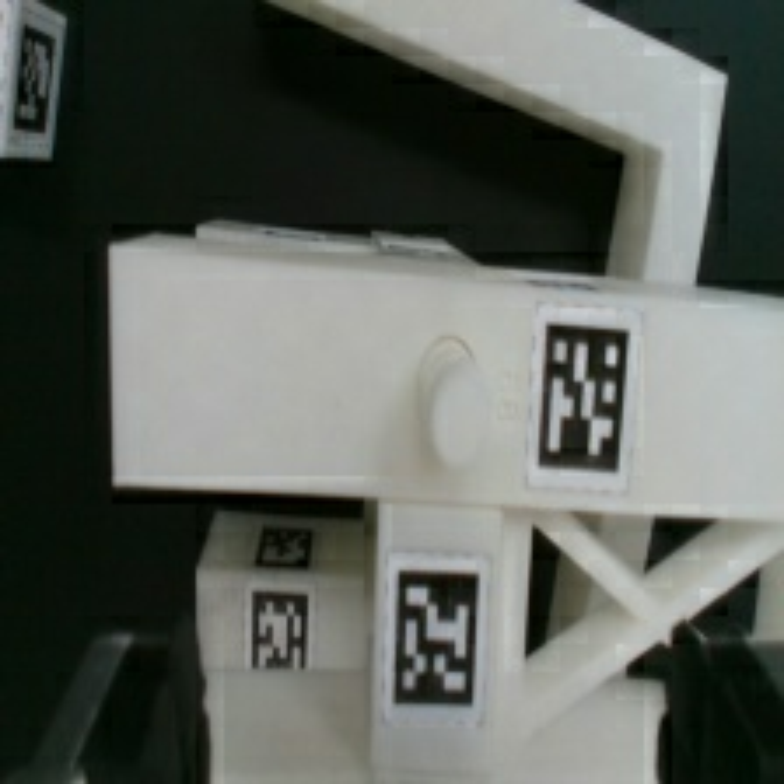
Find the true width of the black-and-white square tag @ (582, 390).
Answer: 2.5 centimeters.
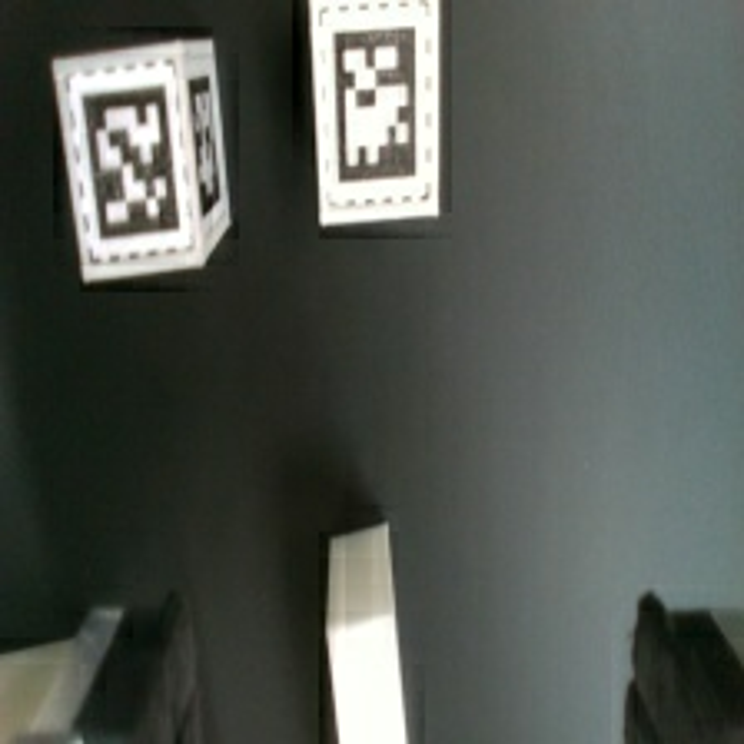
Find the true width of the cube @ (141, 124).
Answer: 4.0 centimeters.
